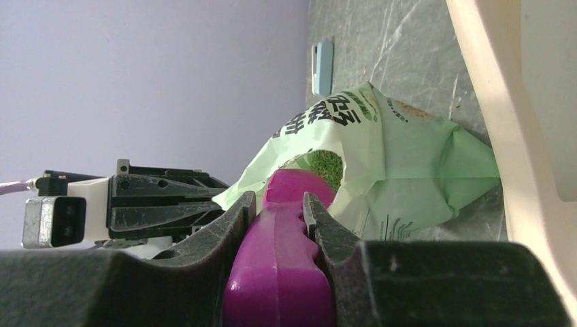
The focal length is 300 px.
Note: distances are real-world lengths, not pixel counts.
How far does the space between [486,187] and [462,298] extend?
266 mm

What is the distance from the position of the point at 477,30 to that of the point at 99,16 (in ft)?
2.468

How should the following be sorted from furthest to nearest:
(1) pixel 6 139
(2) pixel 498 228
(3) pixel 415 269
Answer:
(1) pixel 6 139
(2) pixel 498 228
(3) pixel 415 269

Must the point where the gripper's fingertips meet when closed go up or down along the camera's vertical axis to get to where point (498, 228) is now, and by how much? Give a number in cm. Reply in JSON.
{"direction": "down", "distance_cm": 3.9}

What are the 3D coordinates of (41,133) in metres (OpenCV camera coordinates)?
(-0.574, -0.066, 0.664)

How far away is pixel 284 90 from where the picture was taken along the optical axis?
76.5 cm

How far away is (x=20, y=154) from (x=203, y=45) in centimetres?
48.5

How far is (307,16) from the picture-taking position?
0.720m

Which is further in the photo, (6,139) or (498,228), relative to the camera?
(6,139)

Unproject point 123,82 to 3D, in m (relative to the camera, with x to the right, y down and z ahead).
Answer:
(-0.390, -0.183, 0.671)

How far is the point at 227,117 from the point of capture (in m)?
0.751

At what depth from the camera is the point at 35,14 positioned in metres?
0.600

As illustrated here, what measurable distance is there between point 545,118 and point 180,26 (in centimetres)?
70.6

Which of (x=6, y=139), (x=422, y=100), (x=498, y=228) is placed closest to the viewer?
(x=498, y=228)

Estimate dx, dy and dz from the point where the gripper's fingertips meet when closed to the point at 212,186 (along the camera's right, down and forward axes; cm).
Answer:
(-8.7, 0.9, 18.7)

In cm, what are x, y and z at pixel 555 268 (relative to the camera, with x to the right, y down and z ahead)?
(10.5, 4.2, 11.7)

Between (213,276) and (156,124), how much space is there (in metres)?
0.728

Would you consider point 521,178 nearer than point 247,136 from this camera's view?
Yes

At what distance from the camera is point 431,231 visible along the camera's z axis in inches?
13.22

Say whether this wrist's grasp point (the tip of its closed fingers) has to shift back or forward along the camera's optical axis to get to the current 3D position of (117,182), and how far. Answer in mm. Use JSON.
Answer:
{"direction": "forward", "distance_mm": 126}

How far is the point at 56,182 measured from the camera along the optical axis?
26.6 cm

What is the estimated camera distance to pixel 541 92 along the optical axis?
146 millimetres

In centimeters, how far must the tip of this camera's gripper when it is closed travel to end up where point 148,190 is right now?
19.1

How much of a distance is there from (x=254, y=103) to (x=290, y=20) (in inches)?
8.65

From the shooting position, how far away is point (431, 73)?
0.320 meters

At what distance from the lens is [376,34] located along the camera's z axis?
1.381ft
